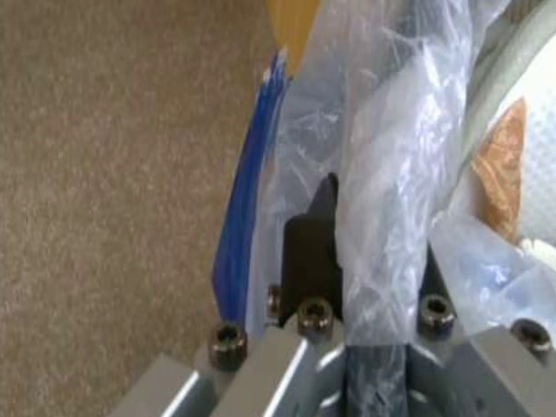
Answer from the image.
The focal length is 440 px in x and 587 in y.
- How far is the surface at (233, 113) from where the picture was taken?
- 49.3 centimetres
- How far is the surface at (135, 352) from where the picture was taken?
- 39.9 centimetres
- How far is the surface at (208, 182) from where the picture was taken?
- 46.2 centimetres
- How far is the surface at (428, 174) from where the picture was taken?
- 10.0 centimetres
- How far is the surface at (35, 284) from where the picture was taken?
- 40.9 centimetres
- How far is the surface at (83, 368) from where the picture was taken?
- 39.0 centimetres
